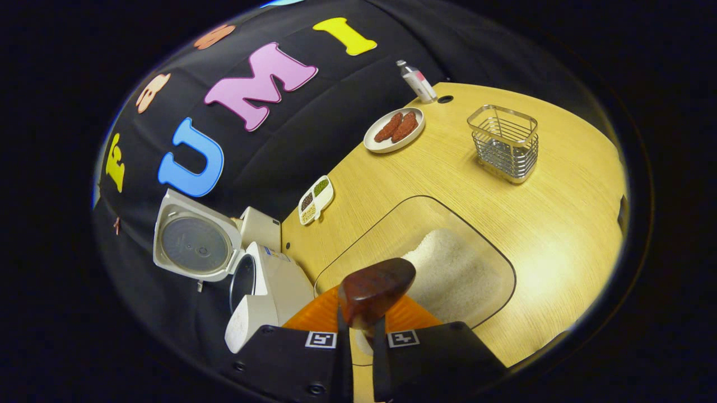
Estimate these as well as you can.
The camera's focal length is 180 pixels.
### Tell me how far into the scene the spot at x=220, y=233 sits, measured from the camera. Answer in a sentence.
Its depth is about 0.316m.

### What's the difference between how far the rice at x=448, y=268 is and how far the chopstick holder at x=505, y=142 is from the camera? Tell me briefly.
About 0.062m further away.

### How much depth separates the spot at x=478, y=129 from the spot at x=243, y=207? Tell me briefly.
Approximately 0.454m.

### Say which is more distant from the camera: the spot at x=254, y=119 or the spot at x=289, y=283. Tell me briefly.
The spot at x=254, y=119, I'd say.

### What is the range offset of the spot at x=246, y=101 behind the spot at x=447, y=256? Tell me briefly.
0.203m behind.

### Any idea how far the rice at x=448, y=268 is from the spot at x=254, y=119? Answer in a sentence.
That's roughly 0.725m.

